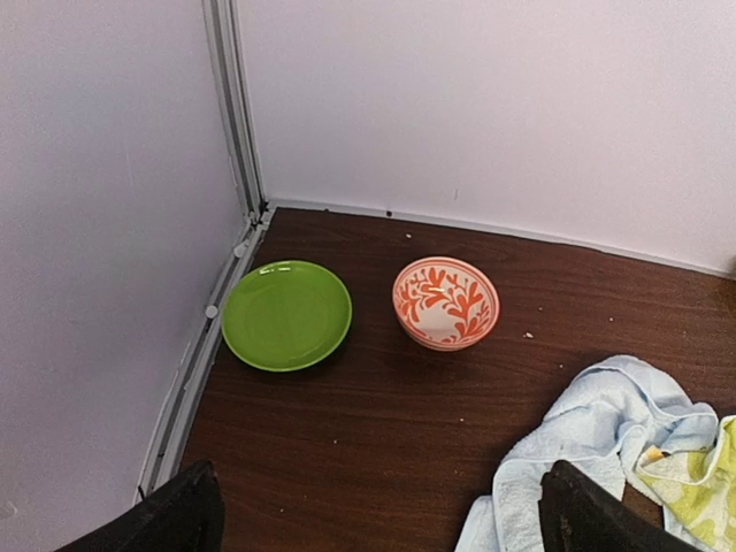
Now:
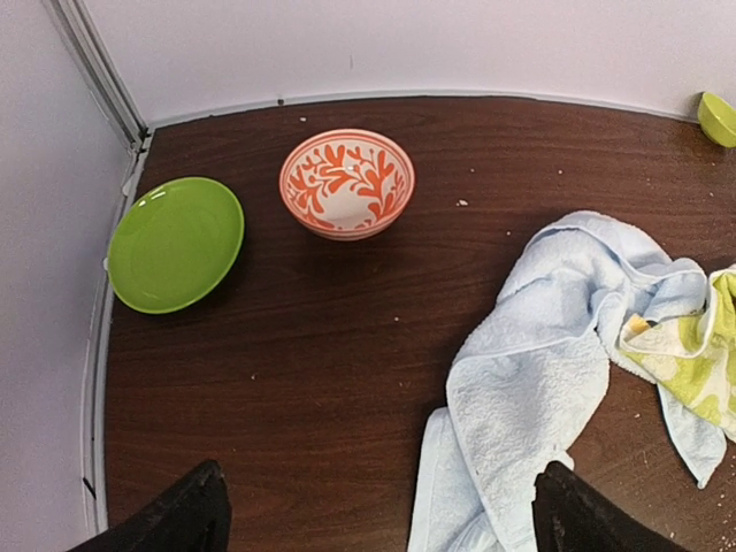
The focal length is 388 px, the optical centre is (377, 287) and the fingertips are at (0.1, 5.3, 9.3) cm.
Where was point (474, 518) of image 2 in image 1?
out of view
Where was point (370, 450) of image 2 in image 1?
[421, 519]
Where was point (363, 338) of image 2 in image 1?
[433, 430]
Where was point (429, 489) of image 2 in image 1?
out of view
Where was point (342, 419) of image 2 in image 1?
[402, 490]
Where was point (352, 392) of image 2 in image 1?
[415, 471]
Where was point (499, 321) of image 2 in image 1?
[543, 435]
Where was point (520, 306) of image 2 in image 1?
[561, 426]
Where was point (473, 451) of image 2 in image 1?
[506, 531]
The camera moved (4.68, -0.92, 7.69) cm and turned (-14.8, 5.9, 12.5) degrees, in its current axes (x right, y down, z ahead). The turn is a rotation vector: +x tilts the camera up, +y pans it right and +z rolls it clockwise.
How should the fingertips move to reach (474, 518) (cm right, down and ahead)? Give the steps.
Same point in image 1: out of view, so can't triangulate
Depth by eye ~ 24.3 cm
Right of the camera ~ 7.0 cm
Down from the camera ~ 16.8 cm
Offset = (right, down, depth) - fingertips = (7.0, 16.8, 24.3) - (0.1, 5.3, 9.3) = (6.9, 11.5, 15.0) cm
If I closed now, would that point be between the fingertips? no
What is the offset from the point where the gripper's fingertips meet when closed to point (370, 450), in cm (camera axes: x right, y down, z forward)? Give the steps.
Same point in image 1: (421, 519)
Lens distortion: too large to triangulate
Depth by eye ~ 28.2 cm
Right of the camera ~ -0.5 cm
Down from the camera ~ 12.5 cm
Offset = (right, down, depth) - fingertips = (-0.5, 12.5, 28.2) - (0.1, 5.3, 9.3) = (-0.6, 7.2, 18.9) cm
If I closed now, would that point be between the fingertips? no
